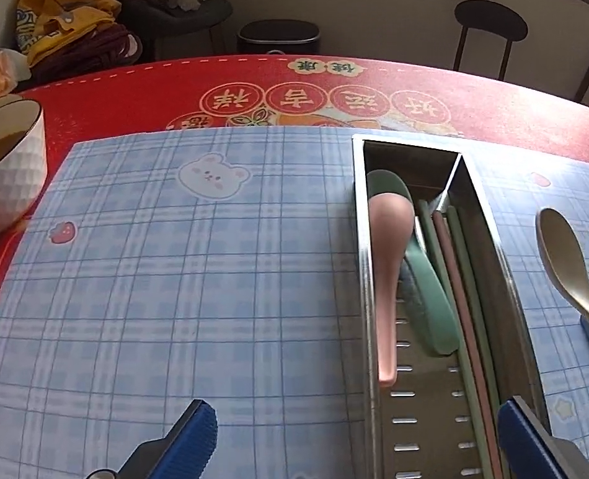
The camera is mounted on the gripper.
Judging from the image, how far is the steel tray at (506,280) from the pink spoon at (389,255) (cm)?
7.6 cm.
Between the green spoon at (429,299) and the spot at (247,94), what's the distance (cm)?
32.1 cm.
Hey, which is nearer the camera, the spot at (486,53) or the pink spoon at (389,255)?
The pink spoon at (389,255).
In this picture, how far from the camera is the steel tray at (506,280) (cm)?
20.1 cm.
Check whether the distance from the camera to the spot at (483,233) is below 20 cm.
Nope.
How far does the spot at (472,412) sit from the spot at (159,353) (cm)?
18.8 cm.
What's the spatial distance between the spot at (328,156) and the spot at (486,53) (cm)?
111.7 cm.
